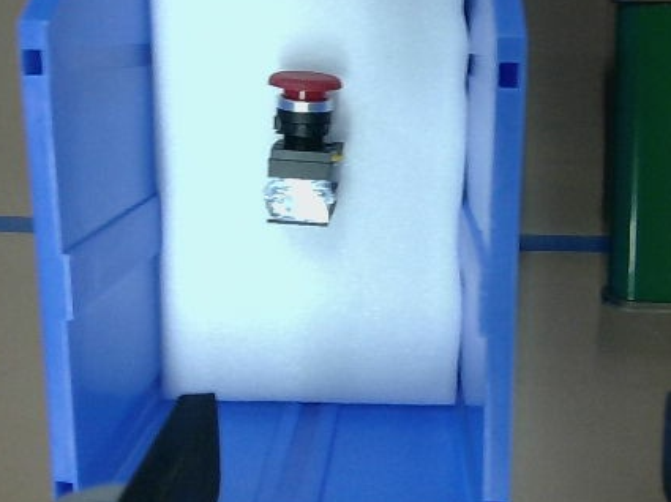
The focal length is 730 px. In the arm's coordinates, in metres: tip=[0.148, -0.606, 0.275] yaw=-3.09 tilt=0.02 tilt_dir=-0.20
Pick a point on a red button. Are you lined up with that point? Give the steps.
Red button: pixel (300, 86)
Spot straight below the gripper: (427, 200)
Offset right in the picture: about -0.062 m
Offset up in the picture: about 0.066 m
Picture right, in the arm's axes = (cos(yaw), sin(yaw)) = (cos(-3.09), sin(-3.09)) = (-0.999, -0.052)
Picture up, in the arm's axes = (-sin(yaw), cos(yaw)) = (0.052, -0.999)
Move = offset right * picture right + offset up * picture up = -0.062 * (-0.999, -0.052) + 0.066 * (0.052, -0.999) = (0.065, -0.063) m
New position = tip + move = (0.148, -0.606) + (0.065, -0.063) = (0.213, -0.669) m
Length of the move = sqrt(0.065^2 + (-0.063)^2) = 0.091 m
Lined up (within 0.02 m)? 0.091 >= 0.02, so no
